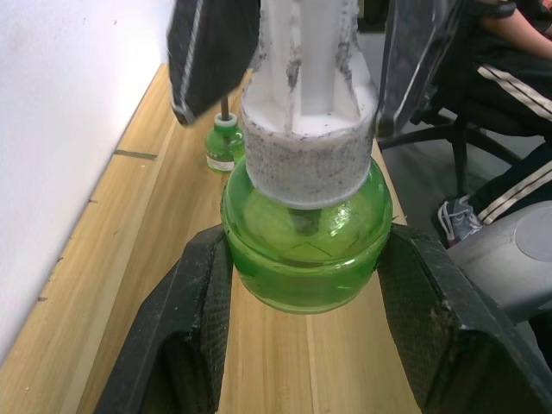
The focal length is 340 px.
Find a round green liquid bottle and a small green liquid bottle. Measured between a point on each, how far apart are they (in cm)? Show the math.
Round green liquid bottle: at (305, 260), depth ≈ 7.3 cm
Small green liquid bottle: at (225, 150), depth ≈ 32.6 cm
Difference across the image ≈ 8.5 cm
Depth difference = 32.6 - 7.3 = 25.3 cm
Straight-line distance = √(difference across the image² + depth difference²) = √(8.5² + 25.3²) = 26.7 cm
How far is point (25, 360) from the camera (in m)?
0.208
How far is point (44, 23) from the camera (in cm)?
24.9
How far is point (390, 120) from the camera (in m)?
0.063
